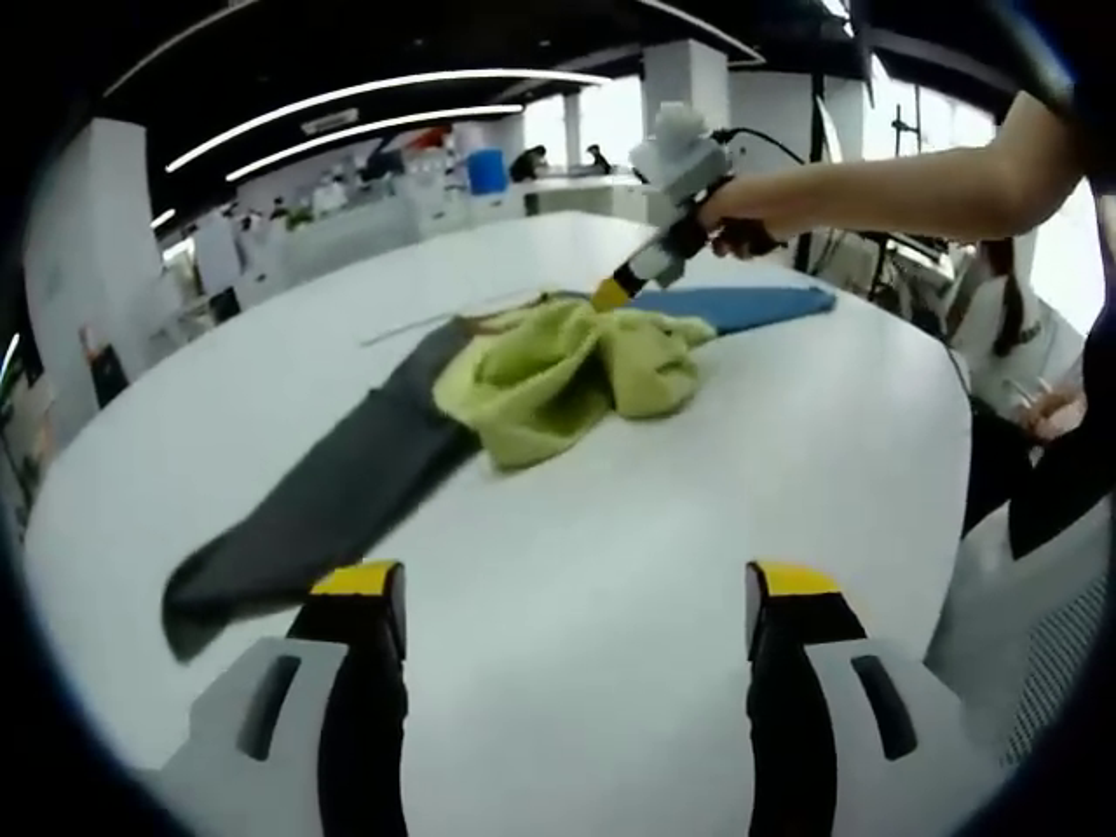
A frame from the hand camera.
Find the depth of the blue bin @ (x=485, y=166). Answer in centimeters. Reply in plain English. Relative to the camera, the blue bin @ (x=485, y=166) sits at a depth of 211 centimeters.
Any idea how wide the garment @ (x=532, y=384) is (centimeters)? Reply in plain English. From the image, the width of the garment @ (x=532, y=384) is estimated at 10 centimeters.
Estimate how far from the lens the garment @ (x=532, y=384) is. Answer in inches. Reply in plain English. Along the camera's viewing axis, the garment @ (x=532, y=384) is 10 inches out.
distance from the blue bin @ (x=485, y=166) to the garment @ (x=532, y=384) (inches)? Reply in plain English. The real-world distance between the blue bin @ (x=485, y=166) and the garment @ (x=532, y=384) is approximately 102 inches.
